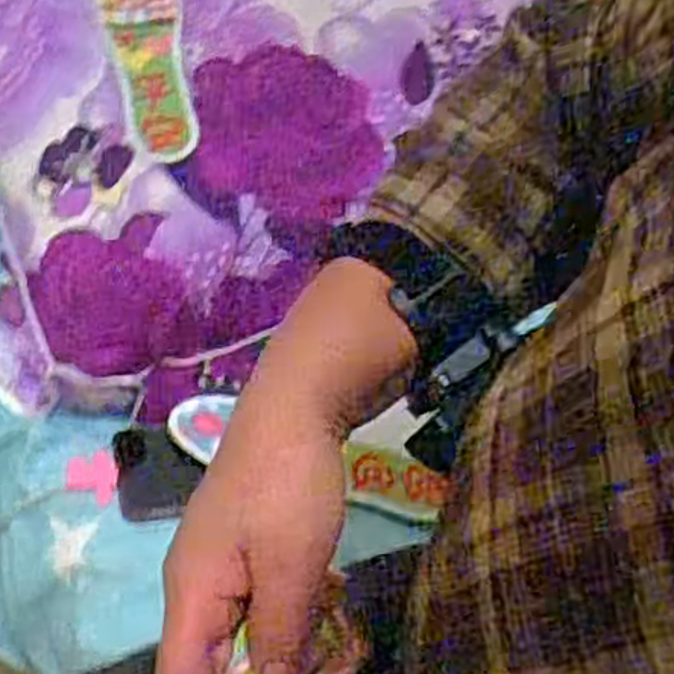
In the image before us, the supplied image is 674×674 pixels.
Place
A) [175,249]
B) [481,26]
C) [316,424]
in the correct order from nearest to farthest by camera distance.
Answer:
[316,424], [175,249], [481,26]

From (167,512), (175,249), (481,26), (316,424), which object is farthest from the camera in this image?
(481,26)

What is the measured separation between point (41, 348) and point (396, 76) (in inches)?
14.88

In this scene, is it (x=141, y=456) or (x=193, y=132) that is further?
(x=193, y=132)

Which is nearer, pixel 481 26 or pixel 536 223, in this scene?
pixel 536 223

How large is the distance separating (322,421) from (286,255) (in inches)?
16.57

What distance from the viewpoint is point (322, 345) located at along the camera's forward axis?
0.387 metres

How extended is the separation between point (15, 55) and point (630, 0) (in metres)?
0.569

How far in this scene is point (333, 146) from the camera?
2.699ft

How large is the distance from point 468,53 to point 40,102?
1.216ft

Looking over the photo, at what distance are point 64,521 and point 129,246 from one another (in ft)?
0.700

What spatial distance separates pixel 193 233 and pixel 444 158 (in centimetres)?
39.0

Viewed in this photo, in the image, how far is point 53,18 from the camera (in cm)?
80.5

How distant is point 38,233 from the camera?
0.748 m

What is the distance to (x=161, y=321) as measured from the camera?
0.760 m

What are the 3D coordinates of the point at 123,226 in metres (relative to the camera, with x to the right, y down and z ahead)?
(-0.163, -0.085, 0.744)

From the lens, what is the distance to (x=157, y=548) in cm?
66.6

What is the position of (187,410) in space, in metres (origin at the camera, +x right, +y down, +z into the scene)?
(-0.110, 0.054, 0.723)

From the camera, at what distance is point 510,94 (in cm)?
40.1

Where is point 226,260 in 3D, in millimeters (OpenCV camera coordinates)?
(-86, -60, 766)

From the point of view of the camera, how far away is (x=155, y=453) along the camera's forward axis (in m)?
0.699

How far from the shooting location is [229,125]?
78.8 cm

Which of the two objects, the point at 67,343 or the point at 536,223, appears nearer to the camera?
the point at 536,223
